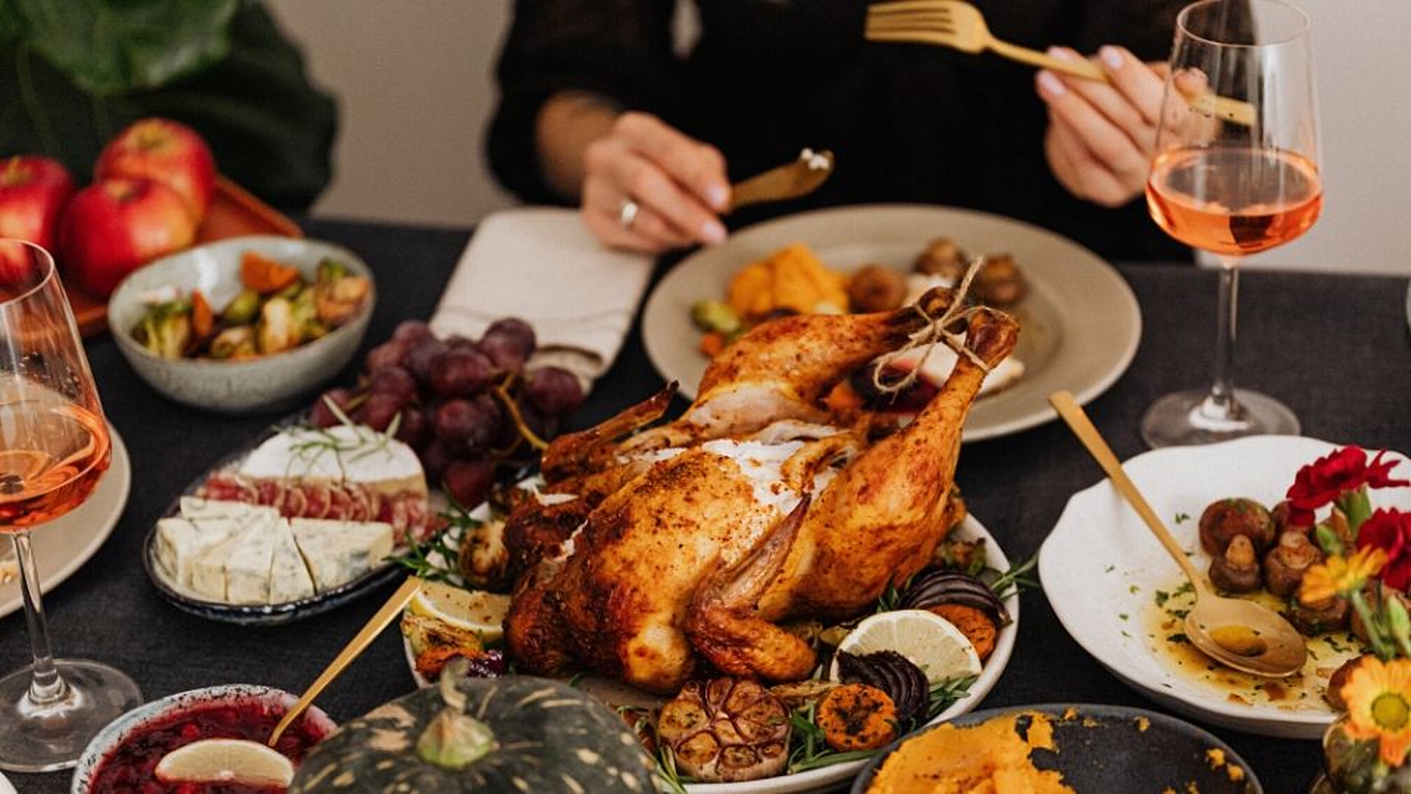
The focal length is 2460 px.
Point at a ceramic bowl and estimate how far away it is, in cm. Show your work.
Pixel: (219, 290)
Edge pixels: (108, 322), (366, 331)
Size in the image = sqrt((366 - 108)^2 + (331 - 322)^2) = 258 px
Real size ≈ 14.4 cm
Distance from the camera = focal length * real size / size in the image = 2460 * 14.4 / 258 = 137.3 cm
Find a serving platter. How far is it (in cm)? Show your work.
Pixel: (894, 235)
Edge pixels: (673, 271), (1141, 319)
Size in the image = sqrt((1141 - 673)^2 + (319 - 271)^2) = 470 px
Real size ≈ 27.1 cm
Distance from the camera = focal length * real size / size in the image = 2460 * 27.1 / 470 = 141.8 cm
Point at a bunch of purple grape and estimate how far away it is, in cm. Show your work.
Pixel: (459, 403)
Edge pixels: (324, 394), (576, 406)
Size in the image = sqrt((576 - 324)^2 + (406 - 394)^2) = 252 px
Real size ≈ 13.3 cm
Distance from the camera = focal length * real size / size in the image = 2460 * 13.3 / 252 = 129.8 cm
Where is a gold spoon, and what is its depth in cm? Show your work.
Pixel: (1210, 609)
Edge pixels: (1051, 394), (1280, 677)
Size in the image = sqrt((1280 - 1051)^2 + (677 - 394)^2) = 364 px
Real size ≈ 16.6 cm
Distance from the camera = focal length * real size / size in the image = 2460 * 16.6 / 364 = 112.2 cm
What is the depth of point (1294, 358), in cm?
136.3
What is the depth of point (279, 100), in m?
1.807
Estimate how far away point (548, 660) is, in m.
1.112
